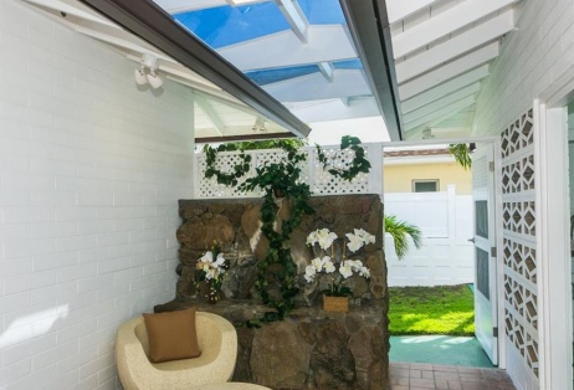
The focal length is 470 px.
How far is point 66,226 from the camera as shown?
11.1ft

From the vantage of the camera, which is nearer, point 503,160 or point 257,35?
point 257,35

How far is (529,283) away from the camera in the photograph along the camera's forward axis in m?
3.55

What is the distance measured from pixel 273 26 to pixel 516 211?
264cm

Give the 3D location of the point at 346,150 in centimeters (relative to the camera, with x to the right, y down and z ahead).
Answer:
(61, -46, 489)

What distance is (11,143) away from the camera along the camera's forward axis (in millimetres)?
2949

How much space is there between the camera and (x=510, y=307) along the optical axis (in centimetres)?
441

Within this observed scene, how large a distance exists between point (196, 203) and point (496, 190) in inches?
121

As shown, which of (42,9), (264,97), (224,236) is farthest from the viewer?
(224,236)

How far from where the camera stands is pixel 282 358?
4.16 meters

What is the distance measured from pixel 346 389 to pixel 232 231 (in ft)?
6.22

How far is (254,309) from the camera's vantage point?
4.34 meters

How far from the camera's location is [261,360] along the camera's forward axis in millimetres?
4180

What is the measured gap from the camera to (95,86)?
3767 millimetres

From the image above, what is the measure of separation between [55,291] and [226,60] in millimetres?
1993

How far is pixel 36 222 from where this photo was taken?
3.11 meters

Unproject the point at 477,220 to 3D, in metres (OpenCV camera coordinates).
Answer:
(2.33, 0.31, 5.77)

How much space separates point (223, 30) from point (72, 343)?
2.48 metres

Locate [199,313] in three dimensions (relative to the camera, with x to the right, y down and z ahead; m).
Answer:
(-0.76, 1.03, 4.02)

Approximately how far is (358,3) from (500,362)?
4.01 m

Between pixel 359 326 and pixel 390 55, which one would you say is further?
pixel 359 326

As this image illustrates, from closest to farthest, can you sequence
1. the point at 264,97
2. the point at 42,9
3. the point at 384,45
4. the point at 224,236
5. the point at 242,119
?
the point at 384,45, the point at 42,9, the point at 264,97, the point at 224,236, the point at 242,119

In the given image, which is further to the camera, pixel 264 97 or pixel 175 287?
pixel 175 287
